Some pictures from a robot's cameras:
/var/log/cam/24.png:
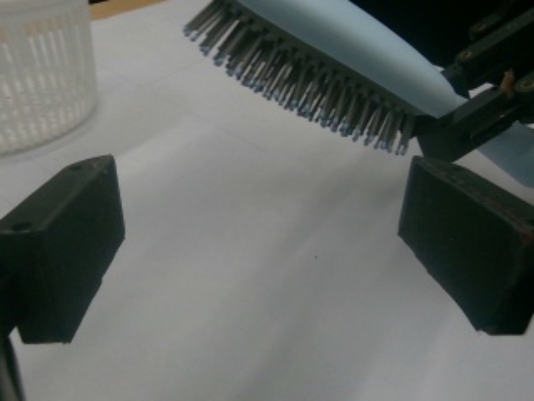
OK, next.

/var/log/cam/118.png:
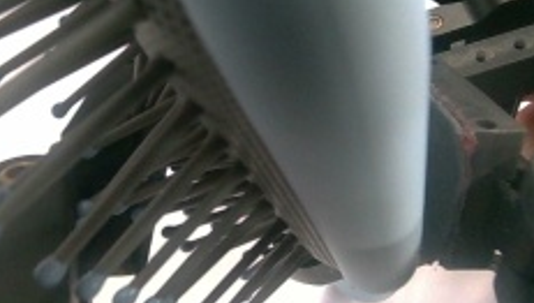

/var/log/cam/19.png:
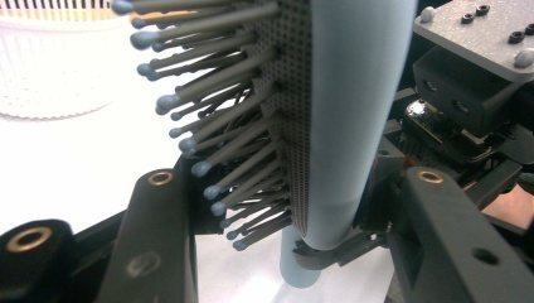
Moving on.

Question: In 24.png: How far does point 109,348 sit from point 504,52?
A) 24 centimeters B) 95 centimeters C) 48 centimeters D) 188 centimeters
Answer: A

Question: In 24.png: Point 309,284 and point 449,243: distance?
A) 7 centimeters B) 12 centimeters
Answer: B

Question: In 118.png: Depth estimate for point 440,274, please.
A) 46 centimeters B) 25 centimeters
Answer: B

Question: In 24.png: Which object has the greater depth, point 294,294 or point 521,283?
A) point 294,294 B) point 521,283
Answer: A

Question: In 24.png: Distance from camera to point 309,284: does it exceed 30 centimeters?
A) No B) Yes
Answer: A

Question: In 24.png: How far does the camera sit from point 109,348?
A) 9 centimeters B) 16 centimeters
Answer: B

